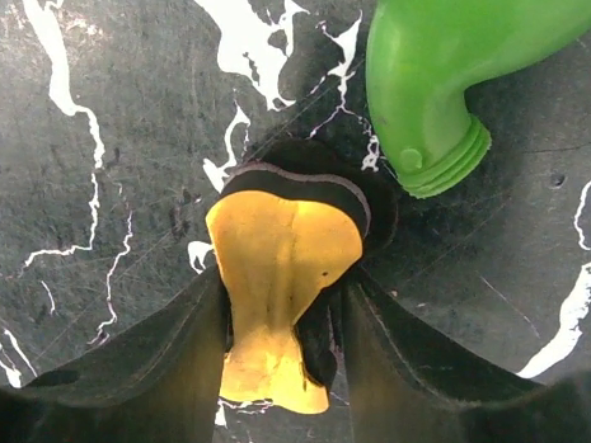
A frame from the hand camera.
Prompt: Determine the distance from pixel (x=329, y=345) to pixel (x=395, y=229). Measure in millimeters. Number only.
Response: 36

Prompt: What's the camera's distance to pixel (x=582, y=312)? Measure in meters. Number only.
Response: 0.137

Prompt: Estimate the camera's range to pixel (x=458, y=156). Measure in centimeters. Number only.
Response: 10.5

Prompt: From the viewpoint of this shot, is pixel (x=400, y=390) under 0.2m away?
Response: Yes.

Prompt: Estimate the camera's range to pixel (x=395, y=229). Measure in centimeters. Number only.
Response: 14.0

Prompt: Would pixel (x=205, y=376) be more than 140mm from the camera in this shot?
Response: No.

